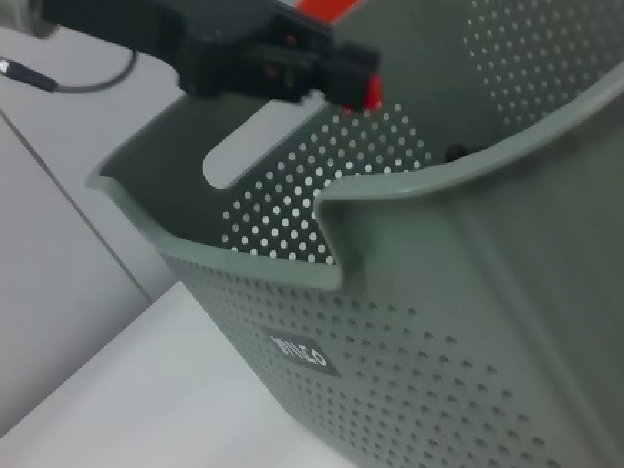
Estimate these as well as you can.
### Next, the distance between the point at column 271, row 448 and the point at column 149, row 377. In centimetres, please. Roughly is fine. Reply in plain English.
~22 cm

### What's the straight distance from the point at column 92, row 79 over to the point at column 83, row 425? In centimetres, please. Roughly is fine. Reply in plain English.
Estimated: 34 cm.

### What distance separates the point at column 275, row 286 from the camera? In centimetres, please. Roughly is fine. Reply in plain English.
Approximately 34 cm.

### For this image, determine the depth of the point at column 83, row 425. In centimetres, please. Roughly is fine. Reply in plain English.
The point at column 83, row 425 sits about 71 cm away.

